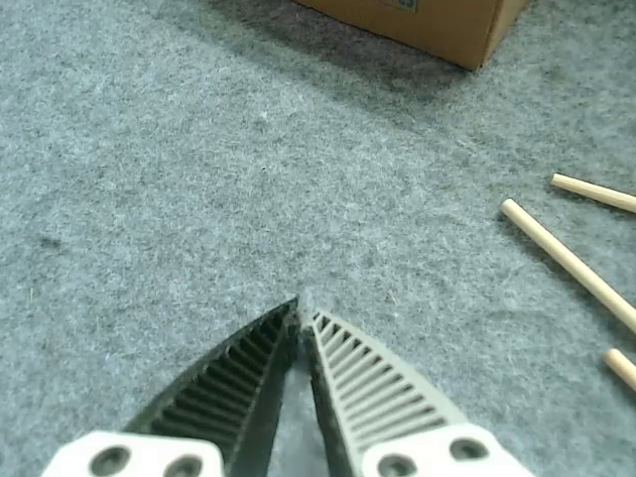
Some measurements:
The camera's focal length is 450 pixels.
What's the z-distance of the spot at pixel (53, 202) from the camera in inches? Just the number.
7.9
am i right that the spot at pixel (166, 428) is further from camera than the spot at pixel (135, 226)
No.
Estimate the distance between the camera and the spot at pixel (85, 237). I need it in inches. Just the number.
7.6
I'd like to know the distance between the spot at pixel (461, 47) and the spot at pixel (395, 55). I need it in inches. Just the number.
1.2
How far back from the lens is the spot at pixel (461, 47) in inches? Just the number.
7.8
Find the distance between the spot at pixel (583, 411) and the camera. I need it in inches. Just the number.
5.8
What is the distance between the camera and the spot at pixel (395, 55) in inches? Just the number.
8.5
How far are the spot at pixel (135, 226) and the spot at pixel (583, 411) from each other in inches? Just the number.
7.1
